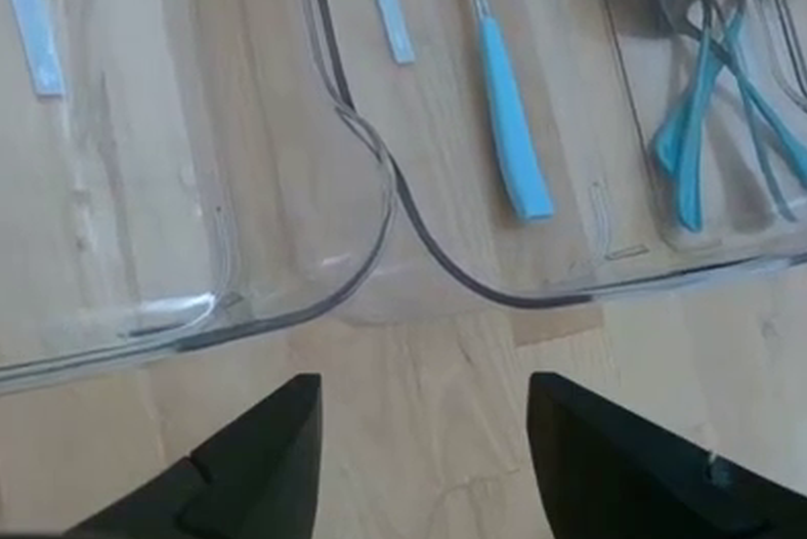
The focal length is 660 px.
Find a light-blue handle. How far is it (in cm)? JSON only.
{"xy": [517, 156], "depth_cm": 27.9}
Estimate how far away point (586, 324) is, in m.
0.28
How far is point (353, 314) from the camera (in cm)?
24.0
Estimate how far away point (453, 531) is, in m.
0.24
